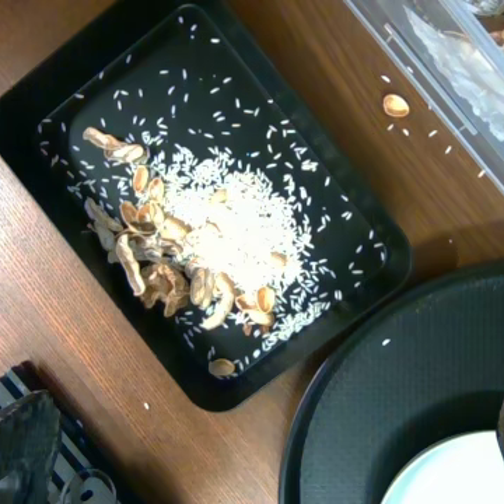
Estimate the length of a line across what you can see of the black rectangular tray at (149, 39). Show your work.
Real size: about 28.4 cm
Opposite edges: (79, 35), (319, 346)
Apparent size = sqrt((319 - 79)^2 + (346 - 35)^2) = 393 px
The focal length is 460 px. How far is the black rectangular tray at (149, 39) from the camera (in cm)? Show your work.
Distance from the camera = focal length * real size / apparent size = 460 * 28.4 / 393 = 33.2 cm
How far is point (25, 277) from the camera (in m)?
0.360
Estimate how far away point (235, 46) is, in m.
0.341
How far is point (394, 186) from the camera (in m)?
0.348
